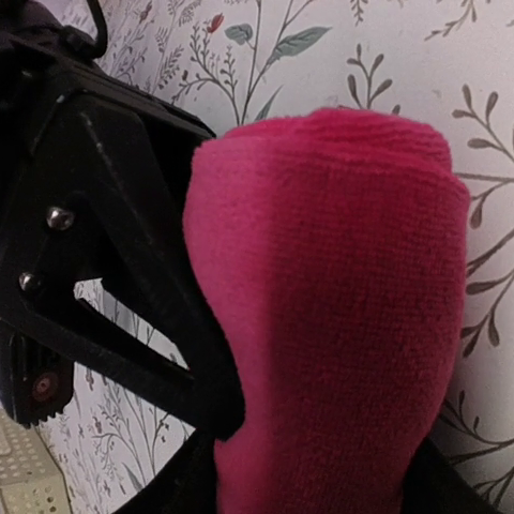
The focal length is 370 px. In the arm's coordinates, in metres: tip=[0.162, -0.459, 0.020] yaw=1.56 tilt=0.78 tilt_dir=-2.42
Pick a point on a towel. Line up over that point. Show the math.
Towel: pixel (326, 216)
Where the gripper would land: (308, 436)
Gap right in the image ≈ 0.026 m
Gap up in the image ≈ 0.053 m
Image right, in the arm's axes = (cos(yaw), sin(yaw)) = (cos(1.56), sin(1.56)) = (0.011, 1.000)
Image up, in the arm's axes = (-sin(yaw), cos(yaw)) = (-1.000, 0.011)
Move = gap right · image right + gap up · image up = 0.026 · (0.011, 1.000) + 0.053 · (-1.000, 0.011) = (-0.053, 0.027) m
Target = tip + move = (0.162, -0.459) + (-0.053, 0.027) = (0.109, -0.432) m
Length of the move = √((-0.053)² + 0.027²) = 0.059 m
Lined up to begin with (within 0.02 m)? 0.059 ≥ 0.02, so no
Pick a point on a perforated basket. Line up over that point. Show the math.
Perforated basket: pixel (26, 475)
Where the gripper would land: (308, 436)
Gap right in the image ≈ -0.346 m
Gap up in the image ≈ -0.164 m
Image right, in the arm's axes = (cos(yaw), sin(yaw)) = (cos(1.56), sin(1.56)) = (0.011, 1.000)
Image up, in the arm's axes = (-sin(yaw), cos(yaw)) = (-1.000, 0.011)
Move = gap right · image right + gap up · image up = -0.346 · (0.011, 1.000) + (-0.164) · (-1.000, 0.011) = (0.160, -0.348) m
Target = tip + move = (0.162, -0.459) + (0.160, -0.348) = (0.322, -0.807) m
Length of the move = √(0.160² + (-0.348)²) = 0.383 m
Lined up to begin with (within 0.02 m)? 0.383 ≥ 0.02, so no
